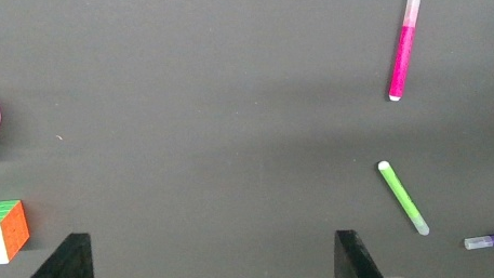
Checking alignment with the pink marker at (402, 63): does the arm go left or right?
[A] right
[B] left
A
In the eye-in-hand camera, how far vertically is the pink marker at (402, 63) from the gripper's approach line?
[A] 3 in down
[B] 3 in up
B
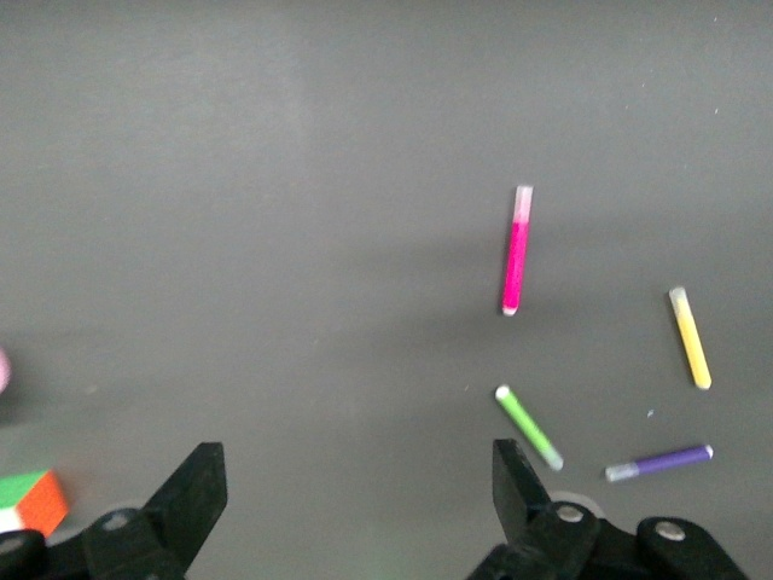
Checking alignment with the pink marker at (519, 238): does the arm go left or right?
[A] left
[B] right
B
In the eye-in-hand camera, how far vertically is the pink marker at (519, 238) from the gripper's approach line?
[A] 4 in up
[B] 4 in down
A
